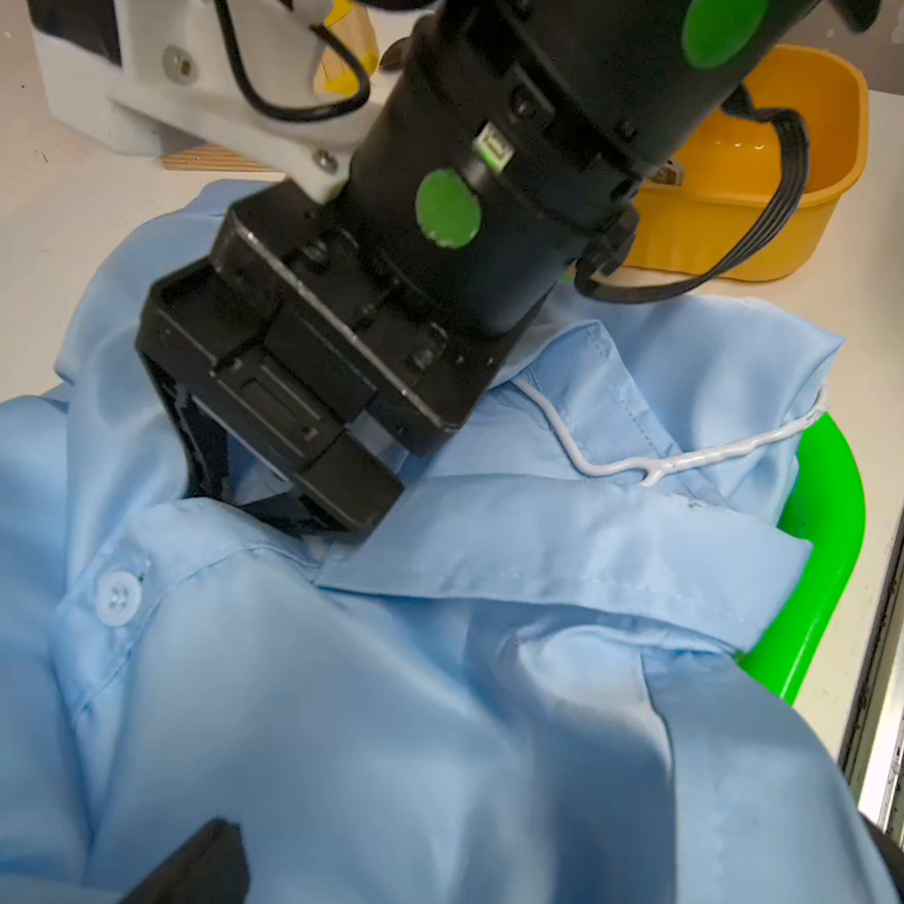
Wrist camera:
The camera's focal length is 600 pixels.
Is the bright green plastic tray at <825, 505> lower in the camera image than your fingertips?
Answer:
no
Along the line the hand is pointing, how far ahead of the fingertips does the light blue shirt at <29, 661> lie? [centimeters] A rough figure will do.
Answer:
6cm
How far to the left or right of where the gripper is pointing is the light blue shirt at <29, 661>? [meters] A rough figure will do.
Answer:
0.13m left
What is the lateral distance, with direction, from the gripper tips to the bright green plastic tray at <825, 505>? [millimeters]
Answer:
105mm right
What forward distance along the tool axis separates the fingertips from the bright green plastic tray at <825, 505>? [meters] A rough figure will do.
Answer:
0.12m
